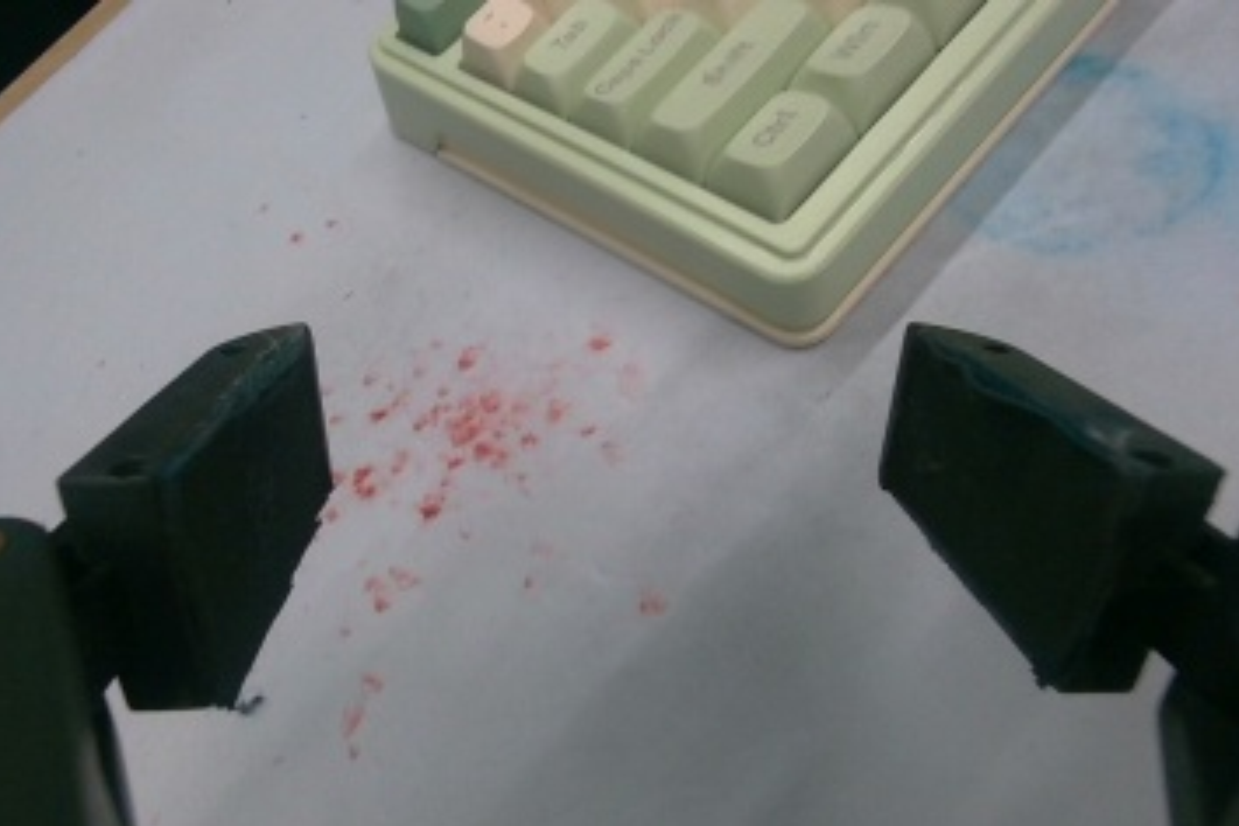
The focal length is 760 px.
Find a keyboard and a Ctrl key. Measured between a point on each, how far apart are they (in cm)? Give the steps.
Keyboard: pixel (743, 134), depth ≈ 13.7 cm
Ctrl key: pixel (792, 145), depth ≈ 13.1 cm
Offset across the image ≈ 0.8 cm
Depth offset = 13.7 - 13.1 = 0.6 cm
Distance = √(offset across the image² + depth offset²) = √(0.8² + 0.6²) = 1.0 cm
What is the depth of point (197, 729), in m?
0.15
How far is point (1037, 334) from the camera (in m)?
0.13
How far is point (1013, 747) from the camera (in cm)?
10.5
